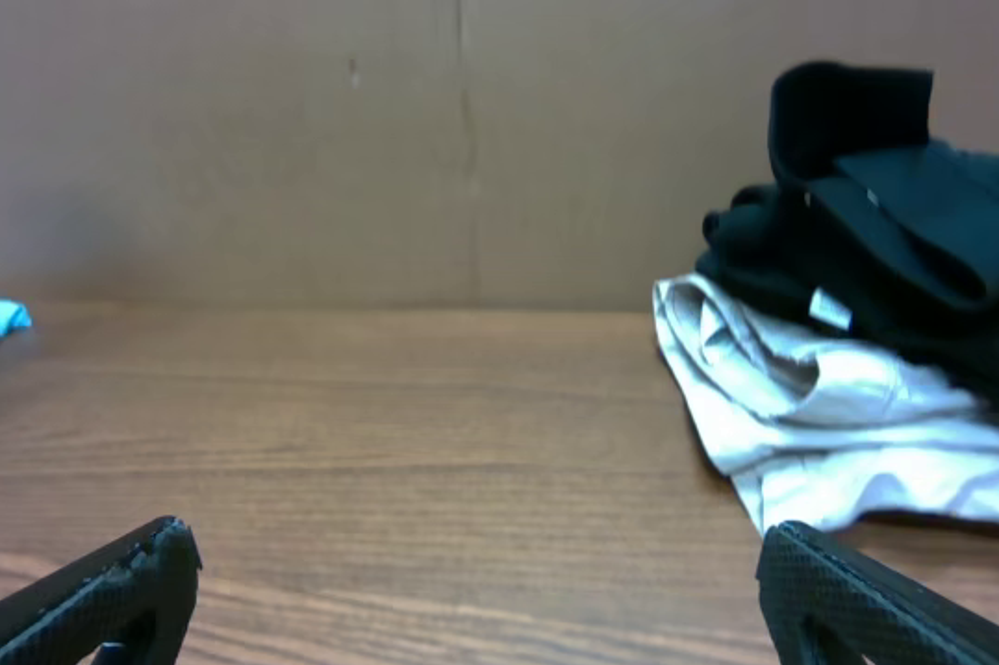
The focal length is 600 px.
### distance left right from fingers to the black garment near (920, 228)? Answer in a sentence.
Measured left/right from the fingertips, the black garment sits 22.5 centimetres right.

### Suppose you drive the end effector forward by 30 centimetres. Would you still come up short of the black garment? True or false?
false

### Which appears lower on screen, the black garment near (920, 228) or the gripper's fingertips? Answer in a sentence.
In the shot, the gripper's fingertips appear lower than the black garment near (920, 228).

